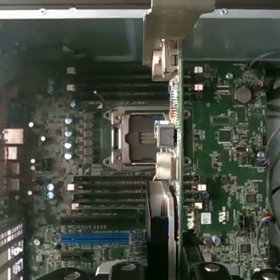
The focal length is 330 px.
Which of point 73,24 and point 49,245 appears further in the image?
point 49,245

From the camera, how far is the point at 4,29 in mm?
281

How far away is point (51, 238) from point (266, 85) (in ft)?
1.005

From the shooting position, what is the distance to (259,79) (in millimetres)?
396

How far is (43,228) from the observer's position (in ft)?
1.287

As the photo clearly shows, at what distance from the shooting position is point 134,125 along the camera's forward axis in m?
0.394

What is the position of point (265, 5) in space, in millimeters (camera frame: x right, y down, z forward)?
(96, -103, 251)

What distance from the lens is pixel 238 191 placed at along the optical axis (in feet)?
1.275

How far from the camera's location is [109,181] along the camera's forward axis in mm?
390

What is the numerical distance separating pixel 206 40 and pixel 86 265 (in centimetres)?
28.1

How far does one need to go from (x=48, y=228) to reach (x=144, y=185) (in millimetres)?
123

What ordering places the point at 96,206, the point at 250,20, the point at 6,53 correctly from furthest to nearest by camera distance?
the point at 96,206 → the point at 6,53 → the point at 250,20

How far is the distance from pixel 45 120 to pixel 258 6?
263 millimetres

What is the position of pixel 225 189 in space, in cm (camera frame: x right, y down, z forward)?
(10.1, 5.8, 38.9)

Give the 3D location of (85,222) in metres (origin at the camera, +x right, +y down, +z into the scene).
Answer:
(-0.064, 0.096, 0.388)

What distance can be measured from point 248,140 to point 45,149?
0.789 ft

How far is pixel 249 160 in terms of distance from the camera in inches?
15.30

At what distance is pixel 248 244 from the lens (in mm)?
384

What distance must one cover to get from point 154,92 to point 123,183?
113 millimetres

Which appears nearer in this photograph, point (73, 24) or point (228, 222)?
point (73, 24)

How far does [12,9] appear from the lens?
25.5cm

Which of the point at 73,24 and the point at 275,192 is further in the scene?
the point at 275,192

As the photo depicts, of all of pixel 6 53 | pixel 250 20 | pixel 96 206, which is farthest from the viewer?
pixel 96 206
